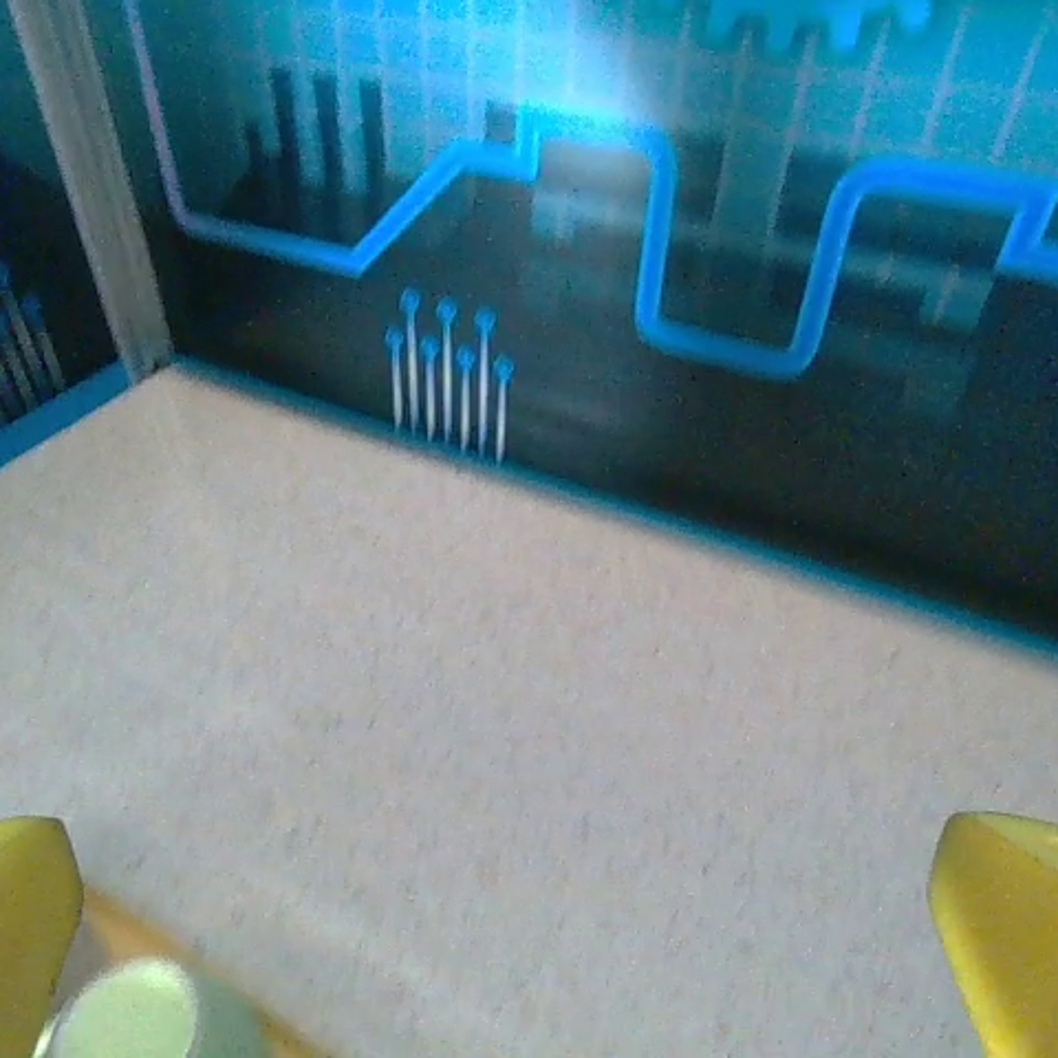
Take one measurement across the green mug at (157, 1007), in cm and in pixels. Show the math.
Actual span ≈ 7.5 cm
Edges: (65, 1007), (250, 1007)
Span in pixels = 250 - 65 = 185 px
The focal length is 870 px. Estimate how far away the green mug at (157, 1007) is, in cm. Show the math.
Distance from the camera = focal length * actual span / span in pixels = 870 * 7.5 / 185 = 35.3 cm
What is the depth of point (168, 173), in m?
0.801
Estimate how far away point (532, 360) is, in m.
0.712
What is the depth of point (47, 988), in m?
0.089
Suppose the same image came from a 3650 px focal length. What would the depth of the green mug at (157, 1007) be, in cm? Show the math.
Distance from the camera = focal length * actual span / span in pixels = 3650 * 7.5 / 185 = 148.0 cm
